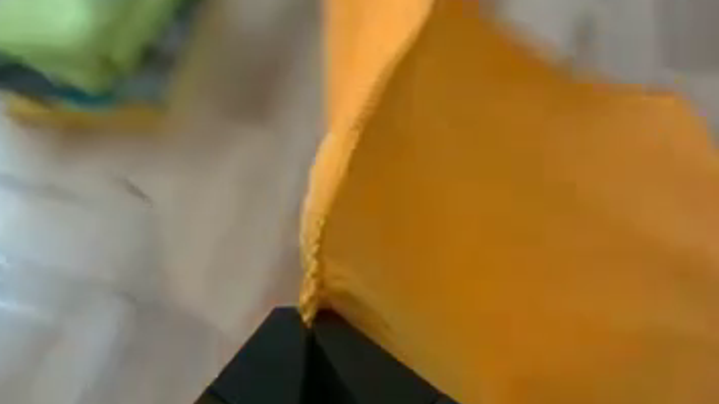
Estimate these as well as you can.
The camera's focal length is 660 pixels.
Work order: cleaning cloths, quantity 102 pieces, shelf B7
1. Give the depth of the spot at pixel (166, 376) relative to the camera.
344 millimetres.
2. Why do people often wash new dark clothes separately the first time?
Because loose dye can run and stain lighter clothes.
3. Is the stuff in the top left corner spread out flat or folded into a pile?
It looks folded into a small pile.
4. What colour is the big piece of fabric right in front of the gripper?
Orange
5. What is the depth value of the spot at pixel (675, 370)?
I'd estimate 300 millimetres.
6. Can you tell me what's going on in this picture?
A black gripper is at the edge of a large orange cloth above a pale, shiny surface, with a blurry pile of colourful folded fabric in the corner.
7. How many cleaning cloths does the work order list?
102 pieces
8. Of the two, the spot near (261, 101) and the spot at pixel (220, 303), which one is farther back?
The spot near (261, 101) is more distant.
